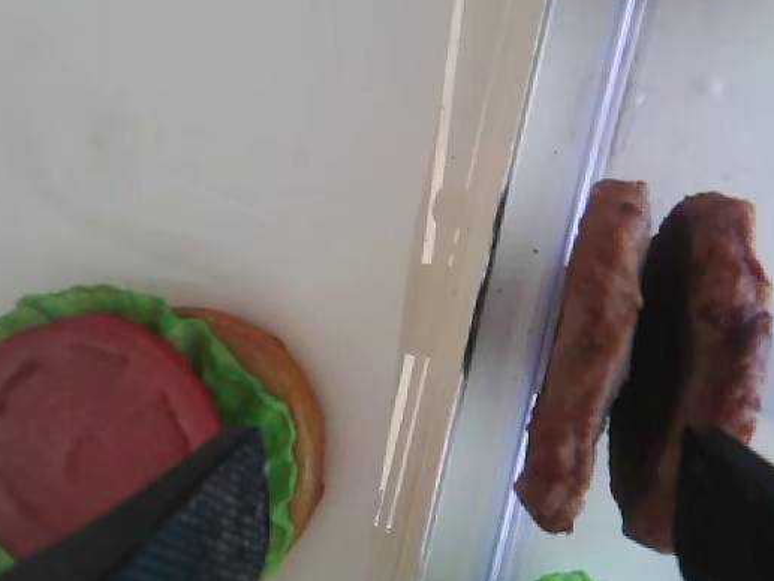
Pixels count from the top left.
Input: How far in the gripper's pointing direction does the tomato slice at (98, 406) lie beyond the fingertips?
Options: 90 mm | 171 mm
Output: 90 mm
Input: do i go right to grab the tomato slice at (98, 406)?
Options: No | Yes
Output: No
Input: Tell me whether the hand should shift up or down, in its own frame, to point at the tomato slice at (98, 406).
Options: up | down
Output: down
